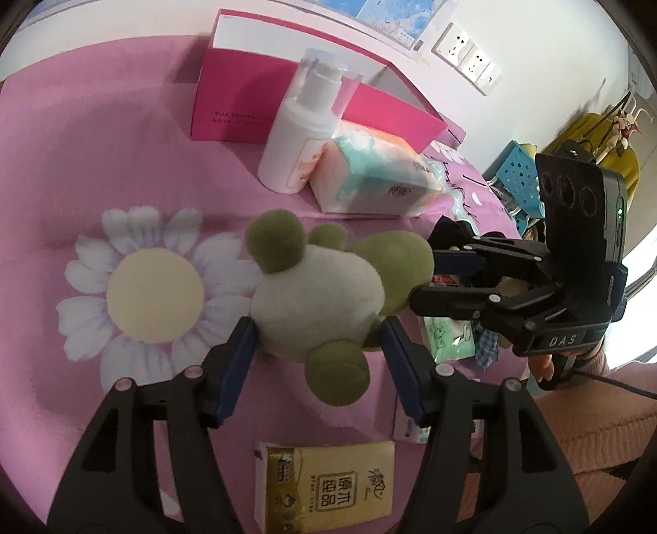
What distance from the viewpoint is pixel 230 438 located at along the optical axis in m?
0.10

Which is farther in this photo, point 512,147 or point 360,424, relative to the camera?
point 512,147

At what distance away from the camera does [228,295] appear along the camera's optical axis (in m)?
0.14

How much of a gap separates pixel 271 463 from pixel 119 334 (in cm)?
10.2

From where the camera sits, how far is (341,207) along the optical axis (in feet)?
0.66

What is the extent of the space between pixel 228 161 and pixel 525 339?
0.799 feet

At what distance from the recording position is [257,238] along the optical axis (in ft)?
0.34

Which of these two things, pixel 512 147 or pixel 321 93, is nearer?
pixel 321 93

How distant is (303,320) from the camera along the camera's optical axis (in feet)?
0.34

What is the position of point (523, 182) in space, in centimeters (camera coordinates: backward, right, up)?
(-65.4, 73.7, 27.2)

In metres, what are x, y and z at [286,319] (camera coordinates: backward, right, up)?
(-0.105, -0.014, -0.026)

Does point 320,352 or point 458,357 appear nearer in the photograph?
point 320,352

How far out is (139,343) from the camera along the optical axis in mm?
104

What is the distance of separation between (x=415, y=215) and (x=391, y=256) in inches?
5.82

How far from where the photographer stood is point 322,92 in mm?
137

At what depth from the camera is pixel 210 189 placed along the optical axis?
17.4cm

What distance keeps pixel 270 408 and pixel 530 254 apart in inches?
8.43

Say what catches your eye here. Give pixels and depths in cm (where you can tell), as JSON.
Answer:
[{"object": "tissue pack", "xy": [378, 173], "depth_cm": 18.3}, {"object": "gold packet", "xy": [325, 481]}, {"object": "small white box", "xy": [407, 426], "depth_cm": 12.9}]
